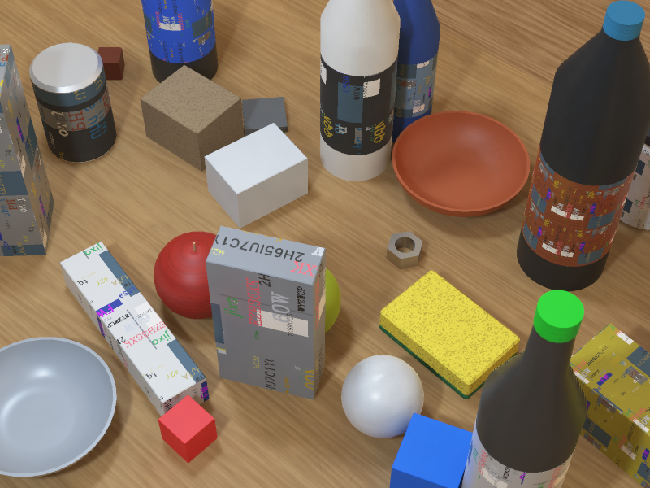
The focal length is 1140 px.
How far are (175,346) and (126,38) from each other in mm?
471

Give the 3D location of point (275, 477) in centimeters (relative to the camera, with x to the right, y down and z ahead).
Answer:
(-4.3, 20.3, 98.7)

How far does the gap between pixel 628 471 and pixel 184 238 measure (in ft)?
1.470

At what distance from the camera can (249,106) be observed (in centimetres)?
126.0

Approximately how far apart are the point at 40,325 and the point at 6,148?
17.7cm

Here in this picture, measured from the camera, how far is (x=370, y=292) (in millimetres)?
1112

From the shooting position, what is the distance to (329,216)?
1.172 metres

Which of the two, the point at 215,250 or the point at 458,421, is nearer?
the point at 215,250

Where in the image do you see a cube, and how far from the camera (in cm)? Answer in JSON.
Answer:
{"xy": [112, 63], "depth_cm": 127.8}

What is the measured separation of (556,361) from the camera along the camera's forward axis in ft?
2.468

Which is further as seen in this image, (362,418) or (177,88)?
(177,88)

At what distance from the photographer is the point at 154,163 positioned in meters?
1.217

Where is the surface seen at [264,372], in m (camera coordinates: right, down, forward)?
(-0.054, 0.116, 1.021)

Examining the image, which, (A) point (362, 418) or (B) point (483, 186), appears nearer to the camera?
(A) point (362, 418)

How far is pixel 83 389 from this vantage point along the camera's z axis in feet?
3.386

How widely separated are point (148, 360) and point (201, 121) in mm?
282

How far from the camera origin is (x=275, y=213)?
1175mm

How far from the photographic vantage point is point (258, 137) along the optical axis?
116.7 centimetres
